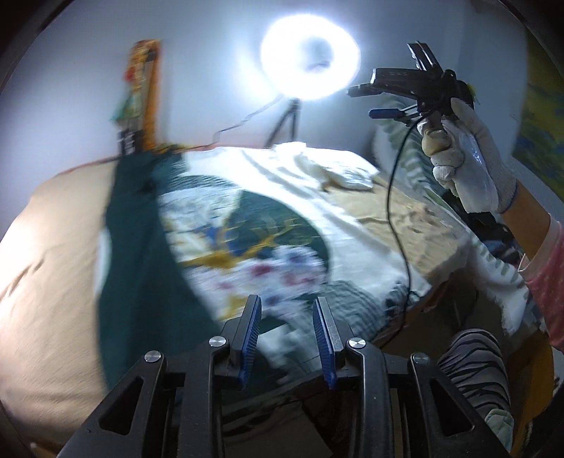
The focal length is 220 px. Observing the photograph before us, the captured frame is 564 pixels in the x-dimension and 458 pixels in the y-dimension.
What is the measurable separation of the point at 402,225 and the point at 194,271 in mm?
396

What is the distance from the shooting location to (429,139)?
0.20 meters

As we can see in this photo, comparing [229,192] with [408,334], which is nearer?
[229,192]

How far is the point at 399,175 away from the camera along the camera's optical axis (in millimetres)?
829

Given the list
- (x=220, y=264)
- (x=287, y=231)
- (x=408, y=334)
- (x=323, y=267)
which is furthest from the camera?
(x=408, y=334)

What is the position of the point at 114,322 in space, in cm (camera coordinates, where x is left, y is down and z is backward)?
(15.1, 7.0, -13.8)

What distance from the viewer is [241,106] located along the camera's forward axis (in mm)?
563

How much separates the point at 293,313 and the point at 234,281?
65 mm

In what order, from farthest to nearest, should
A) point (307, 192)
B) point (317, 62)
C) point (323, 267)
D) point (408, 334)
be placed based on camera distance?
point (408, 334) → point (317, 62) → point (307, 192) → point (323, 267)

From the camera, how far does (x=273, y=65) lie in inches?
18.16

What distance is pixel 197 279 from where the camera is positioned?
0.657 feet

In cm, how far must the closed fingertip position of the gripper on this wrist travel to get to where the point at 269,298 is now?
7.7

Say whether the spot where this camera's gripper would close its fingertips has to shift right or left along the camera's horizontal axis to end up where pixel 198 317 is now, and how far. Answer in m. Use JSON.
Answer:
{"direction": "left", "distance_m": 0.073}

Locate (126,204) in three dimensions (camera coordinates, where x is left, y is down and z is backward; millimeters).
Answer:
(239, -59, -261)

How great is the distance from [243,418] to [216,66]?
28.45 inches

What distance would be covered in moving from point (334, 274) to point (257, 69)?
62.8 cm

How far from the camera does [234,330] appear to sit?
0.291 ft

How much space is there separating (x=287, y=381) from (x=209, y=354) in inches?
4.02

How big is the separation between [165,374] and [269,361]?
108mm

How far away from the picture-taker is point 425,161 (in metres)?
0.80

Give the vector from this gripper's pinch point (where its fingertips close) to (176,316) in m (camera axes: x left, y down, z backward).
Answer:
(0.092, 0.027, -0.031)

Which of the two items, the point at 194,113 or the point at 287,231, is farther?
the point at 194,113

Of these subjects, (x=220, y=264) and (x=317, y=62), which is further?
(x=317, y=62)

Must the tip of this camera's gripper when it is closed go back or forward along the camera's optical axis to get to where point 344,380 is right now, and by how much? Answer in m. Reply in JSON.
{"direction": "back", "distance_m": 0.068}

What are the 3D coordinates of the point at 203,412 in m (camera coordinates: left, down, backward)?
(0.023, 0.047, -0.044)

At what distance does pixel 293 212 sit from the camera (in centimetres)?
34.3

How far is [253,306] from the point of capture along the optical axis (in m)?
0.11
